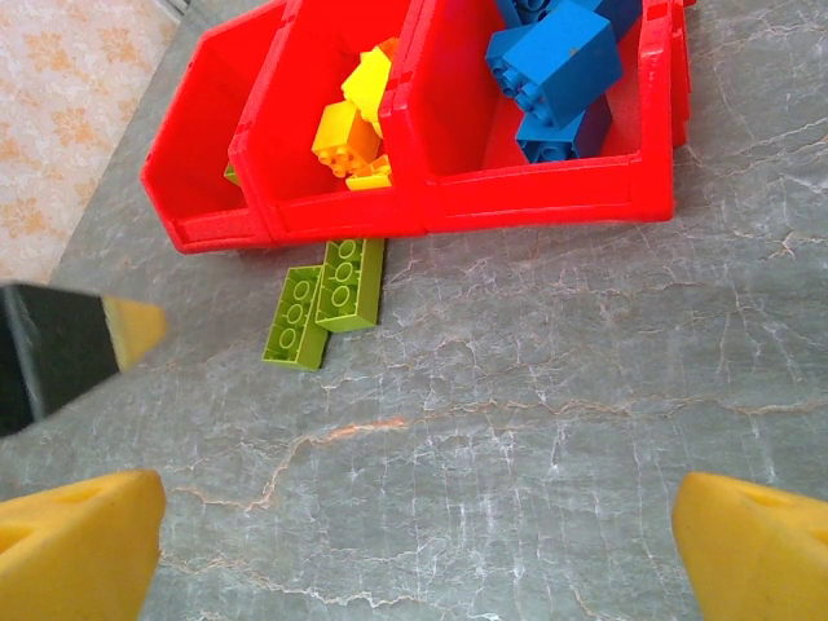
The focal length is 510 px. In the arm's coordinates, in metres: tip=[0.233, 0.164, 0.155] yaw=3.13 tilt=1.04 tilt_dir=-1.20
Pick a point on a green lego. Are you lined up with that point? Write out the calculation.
Green lego: at (352, 271)
Going straight down, the gripper lands at: (612, 531)
Gap right in the image ≈ -0.120 m
Gap up in the image ≈ 0.147 m
Image right, in the arm's axes = (cos(yaw), sin(yaw)) = (cos(3.13), sin(3.13)) = (-1.000, 0.012)
Image up, in the arm's axes = (-sin(yaw), cos(yaw)) = (-0.012, -1.000)
Move = gap right × image right + gap up × image up = -0.120 × (-1.000, 0.012) + 0.147 × (-0.012, -1.000) = (0.118, -0.148) m
Goal = tip + move = (0.233, 0.164) + (0.118, -0.148) = (0.351, 0.016) m
Distance to move = √(0.118² + (-0.148)²) = 0.189 m
Lined up (within 0.02 m)? 0.189 ≥ 0.02, so no
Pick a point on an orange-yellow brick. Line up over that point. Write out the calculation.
Orange-yellow brick: at (346, 142)
Going straight down, the gripper lands at: (612, 531)
Gap right in the image ≈ -0.117 m
Gap up in the image ≈ 0.234 m
Image right, in the arm's axes = (cos(yaw), sin(yaw)) = (cos(3.13), sin(3.13)) = (-1.000, 0.012)
Image up, in the arm's axes = (-sin(yaw), cos(yaw)) = (-0.012, -1.000)
Move = gap right × image right + gap up × image up = -0.117 × (-1.000, 0.012) + 0.234 × (-0.012, -1.000) = (0.114, -0.235) m
Goal = tip + move = (0.233, 0.164) + (0.114, -0.235) = (0.347, -0.071) m
Distance to move = √(0.114² + (-0.235)²) = 0.261 m
Lined up before moving (within 0.02 m)? 0.261 ≥ 0.02, so no
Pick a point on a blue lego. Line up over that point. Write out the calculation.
Blue lego: at (545, 142)
Going straight down, the gripper lands at: (612, 531)
Gap right in the image ≈ 0.007 m, ignoring height (the point only appears left of the landing spot because of the viewpoint)
Gap up in the image ≈ 0.173 m
Image right, in the arm's axes = (cos(yaw), sin(yaw)) = (cos(3.13), sin(3.13)) = (-1.000, 0.012)
Image up, in the arm's axes = (-sin(yaw), cos(yaw)) = (-0.012, -1.000)
Move = gap right × image right + gap up × image up = 0.007 × (-1.000, 0.012) + 0.173 × (-0.012, -1.000) = (-0.009, -0.173) m
Goal = tip + move = (0.233, 0.164) + (-0.009, -0.173) = (0.224, -0.009) m
Distance to move = √((-0.009)² + (-0.173)²) = 0.173 m
Lined up before moving (within 0.02 m)? 0.173 ≥ 0.02, so no
